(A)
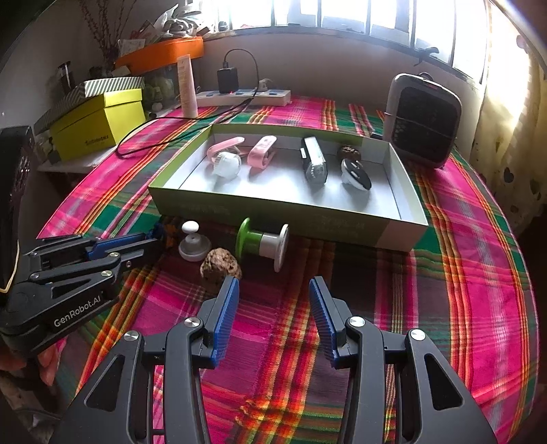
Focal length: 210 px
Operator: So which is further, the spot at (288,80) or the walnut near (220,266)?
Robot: The spot at (288,80)
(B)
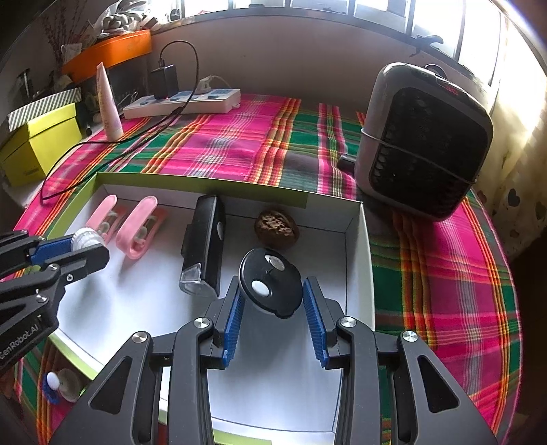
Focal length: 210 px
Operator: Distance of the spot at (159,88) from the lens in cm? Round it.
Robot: Approx. 30 cm
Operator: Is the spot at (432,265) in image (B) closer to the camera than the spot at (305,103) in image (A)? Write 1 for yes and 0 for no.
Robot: 1
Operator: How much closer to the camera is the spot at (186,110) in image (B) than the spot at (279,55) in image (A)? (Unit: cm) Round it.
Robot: 16 cm
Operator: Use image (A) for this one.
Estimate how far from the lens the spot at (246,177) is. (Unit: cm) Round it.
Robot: Approx. 23 cm
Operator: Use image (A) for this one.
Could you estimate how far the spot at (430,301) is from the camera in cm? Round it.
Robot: Approx. 13 cm
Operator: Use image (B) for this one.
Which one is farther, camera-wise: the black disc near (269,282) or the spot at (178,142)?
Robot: The spot at (178,142)
